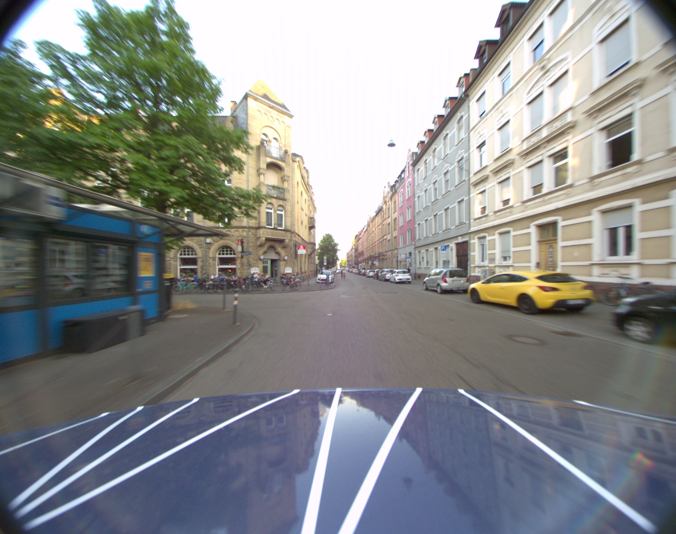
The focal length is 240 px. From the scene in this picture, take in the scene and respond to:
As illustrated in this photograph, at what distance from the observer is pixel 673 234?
753 centimetres

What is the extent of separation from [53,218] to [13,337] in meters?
1.88

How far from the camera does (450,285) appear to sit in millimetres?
13961

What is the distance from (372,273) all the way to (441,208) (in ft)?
74.5

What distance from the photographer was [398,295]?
45.9 feet

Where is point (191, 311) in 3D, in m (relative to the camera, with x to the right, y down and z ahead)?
(-5.54, 1.56, 8.91)

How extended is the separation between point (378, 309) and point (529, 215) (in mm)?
10616

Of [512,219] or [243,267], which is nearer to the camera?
[512,219]

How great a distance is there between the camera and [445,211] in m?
23.6

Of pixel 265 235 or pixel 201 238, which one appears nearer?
pixel 201 238

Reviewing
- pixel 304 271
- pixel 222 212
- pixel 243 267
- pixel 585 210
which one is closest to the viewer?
pixel 222 212

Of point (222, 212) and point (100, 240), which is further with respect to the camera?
point (222, 212)

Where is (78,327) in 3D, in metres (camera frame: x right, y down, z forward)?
(-4.73, 1.05, 4.30)

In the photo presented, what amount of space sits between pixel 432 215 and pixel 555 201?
596 inches

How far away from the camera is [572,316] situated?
780 centimetres

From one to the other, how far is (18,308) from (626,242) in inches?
794

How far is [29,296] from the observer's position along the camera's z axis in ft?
12.9

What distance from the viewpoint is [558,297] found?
7.17m

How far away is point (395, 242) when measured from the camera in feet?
146

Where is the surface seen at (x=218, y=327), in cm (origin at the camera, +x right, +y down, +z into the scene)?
(-345, 164, 678)

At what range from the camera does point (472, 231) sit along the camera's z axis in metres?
18.4

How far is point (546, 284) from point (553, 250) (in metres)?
7.01

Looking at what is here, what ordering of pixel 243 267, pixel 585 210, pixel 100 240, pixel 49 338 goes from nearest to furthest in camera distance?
pixel 49 338 → pixel 100 240 → pixel 585 210 → pixel 243 267
